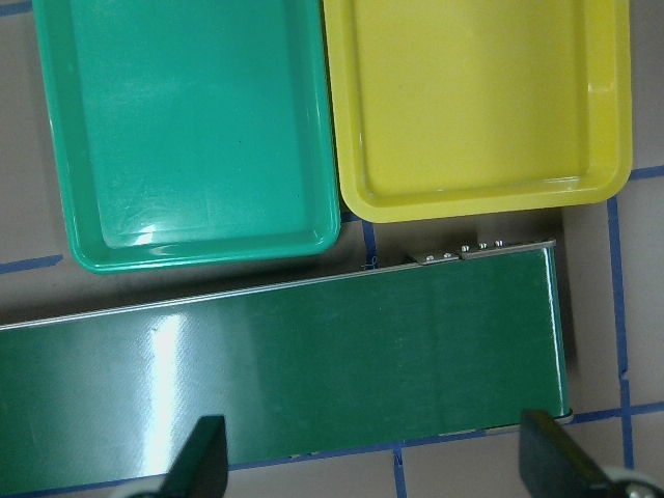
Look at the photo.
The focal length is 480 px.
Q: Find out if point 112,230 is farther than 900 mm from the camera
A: Nope
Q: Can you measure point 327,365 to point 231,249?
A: Approximately 139 mm
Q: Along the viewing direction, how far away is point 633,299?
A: Approximately 475 mm
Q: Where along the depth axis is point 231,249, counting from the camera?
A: Approximately 449 mm
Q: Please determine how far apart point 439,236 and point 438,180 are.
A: Approximately 54 mm
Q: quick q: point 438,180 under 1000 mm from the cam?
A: Yep
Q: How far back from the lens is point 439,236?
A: Approximately 468 mm
